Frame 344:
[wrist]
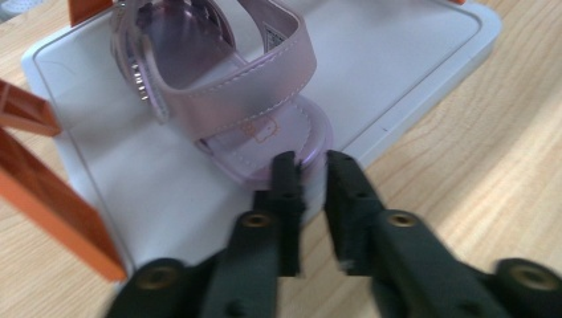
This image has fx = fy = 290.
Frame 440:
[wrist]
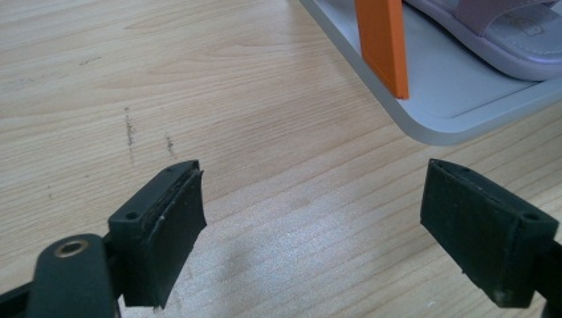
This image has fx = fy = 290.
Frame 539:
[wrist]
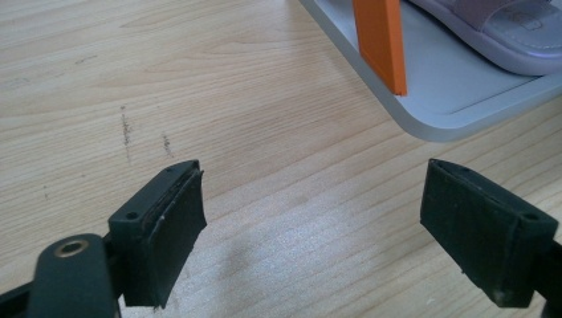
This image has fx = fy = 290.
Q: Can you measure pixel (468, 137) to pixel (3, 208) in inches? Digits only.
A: 9.6
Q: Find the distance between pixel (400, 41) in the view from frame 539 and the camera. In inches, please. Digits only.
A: 5.6
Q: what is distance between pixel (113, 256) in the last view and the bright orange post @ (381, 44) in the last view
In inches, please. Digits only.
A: 5.8
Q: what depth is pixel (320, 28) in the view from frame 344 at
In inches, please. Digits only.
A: 7.4
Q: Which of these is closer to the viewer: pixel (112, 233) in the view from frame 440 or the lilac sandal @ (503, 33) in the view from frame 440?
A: pixel (112, 233) in the view from frame 440
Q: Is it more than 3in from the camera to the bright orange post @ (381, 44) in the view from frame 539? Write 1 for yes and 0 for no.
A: 1
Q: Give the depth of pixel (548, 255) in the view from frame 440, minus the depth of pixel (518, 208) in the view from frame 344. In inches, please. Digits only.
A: -2.3
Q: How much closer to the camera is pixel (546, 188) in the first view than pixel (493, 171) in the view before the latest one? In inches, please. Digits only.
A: 1.0
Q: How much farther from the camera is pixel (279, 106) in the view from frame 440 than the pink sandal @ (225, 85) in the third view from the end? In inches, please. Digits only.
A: 3.4
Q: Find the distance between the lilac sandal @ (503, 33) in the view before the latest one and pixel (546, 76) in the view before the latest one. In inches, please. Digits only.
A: 1.3
